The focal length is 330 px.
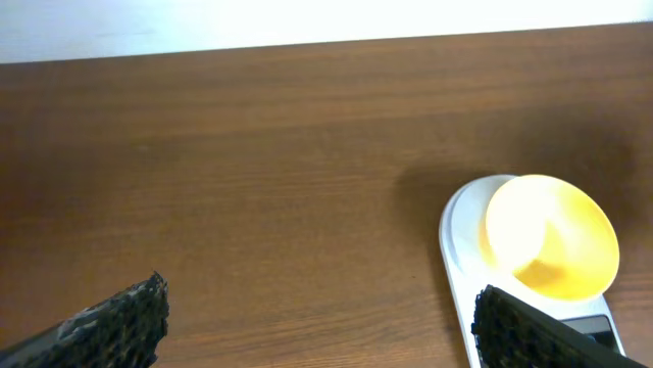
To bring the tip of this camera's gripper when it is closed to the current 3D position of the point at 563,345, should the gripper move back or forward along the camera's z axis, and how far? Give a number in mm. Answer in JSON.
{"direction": "back", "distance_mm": 30}

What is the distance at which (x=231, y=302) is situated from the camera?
1.161 feet

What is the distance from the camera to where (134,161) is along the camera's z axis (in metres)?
0.422

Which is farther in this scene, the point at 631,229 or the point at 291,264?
the point at 631,229

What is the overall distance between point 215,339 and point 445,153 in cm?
35.0

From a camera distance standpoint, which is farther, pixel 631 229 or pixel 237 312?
pixel 631 229

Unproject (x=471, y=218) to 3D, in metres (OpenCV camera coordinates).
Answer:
(0.156, 0.036, 0.356)

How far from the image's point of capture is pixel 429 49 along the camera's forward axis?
511 millimetres

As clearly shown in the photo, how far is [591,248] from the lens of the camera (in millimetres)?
315

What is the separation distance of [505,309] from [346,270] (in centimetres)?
29.3

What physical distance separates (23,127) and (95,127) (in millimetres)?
94

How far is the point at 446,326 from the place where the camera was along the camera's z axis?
0.348m

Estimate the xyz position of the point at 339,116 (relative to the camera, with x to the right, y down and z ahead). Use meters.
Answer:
(0.017, -0.094, 0.456)

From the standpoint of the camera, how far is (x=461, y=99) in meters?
0.472

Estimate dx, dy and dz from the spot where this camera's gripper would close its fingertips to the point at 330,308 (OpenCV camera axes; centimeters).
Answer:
(0.4, 9.8, 25.8)

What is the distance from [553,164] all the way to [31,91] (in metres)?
0.724

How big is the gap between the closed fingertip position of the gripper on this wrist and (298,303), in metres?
0.277

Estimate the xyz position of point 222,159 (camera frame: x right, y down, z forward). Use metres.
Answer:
(-0.133, -0.031, 0.424)

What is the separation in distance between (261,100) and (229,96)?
4.7 centimetres

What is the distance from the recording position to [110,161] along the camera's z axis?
42.1cm

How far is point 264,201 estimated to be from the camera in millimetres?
402

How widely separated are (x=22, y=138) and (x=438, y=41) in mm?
605

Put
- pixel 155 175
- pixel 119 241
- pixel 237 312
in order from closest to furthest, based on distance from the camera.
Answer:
pixel 237 312 → pixel 119 241 → pixel 155 175

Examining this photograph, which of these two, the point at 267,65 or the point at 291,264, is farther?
the point at 267,65

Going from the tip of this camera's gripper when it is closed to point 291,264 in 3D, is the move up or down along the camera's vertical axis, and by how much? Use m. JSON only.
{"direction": "down", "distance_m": 0.055}

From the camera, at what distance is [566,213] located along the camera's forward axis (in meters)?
0.334

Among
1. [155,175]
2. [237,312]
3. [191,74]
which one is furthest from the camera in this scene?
[191,74]
